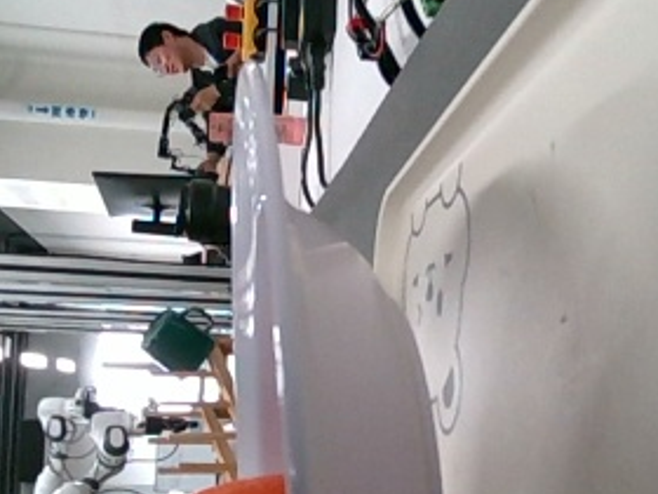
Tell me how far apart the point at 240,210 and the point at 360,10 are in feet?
0.991

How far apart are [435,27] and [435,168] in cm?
8.4

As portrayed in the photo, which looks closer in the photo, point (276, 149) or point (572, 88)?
point (276, 149)

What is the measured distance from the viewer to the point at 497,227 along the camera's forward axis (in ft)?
0.951

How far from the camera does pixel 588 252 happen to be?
0.720 ft

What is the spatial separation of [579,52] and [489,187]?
74mm

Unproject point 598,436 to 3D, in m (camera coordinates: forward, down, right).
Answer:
(0.205, 0.044, 0.062)

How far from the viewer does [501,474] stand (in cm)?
26.6

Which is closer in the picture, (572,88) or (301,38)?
(572,88)

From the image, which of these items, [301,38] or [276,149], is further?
[301,38]

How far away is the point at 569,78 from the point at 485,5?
0.113 metres

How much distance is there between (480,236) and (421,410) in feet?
0.451

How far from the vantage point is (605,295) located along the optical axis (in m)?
0.207

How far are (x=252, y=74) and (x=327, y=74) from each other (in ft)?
2.364

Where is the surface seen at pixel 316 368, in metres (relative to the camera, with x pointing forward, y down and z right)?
(0.162, 0.022, -0.002)

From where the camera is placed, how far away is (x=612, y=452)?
19.7 centimetres

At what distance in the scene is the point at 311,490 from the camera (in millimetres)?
147

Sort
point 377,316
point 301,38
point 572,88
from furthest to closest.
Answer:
point 301,38 → point 572,88 → point 377,316

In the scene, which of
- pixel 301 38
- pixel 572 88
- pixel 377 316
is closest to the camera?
pixel 377 316

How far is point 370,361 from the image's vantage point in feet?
0.572

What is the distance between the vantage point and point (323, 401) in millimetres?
159

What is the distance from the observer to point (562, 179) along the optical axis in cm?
23.9

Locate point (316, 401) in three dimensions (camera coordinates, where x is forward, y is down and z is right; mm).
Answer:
(158, 27, -2)
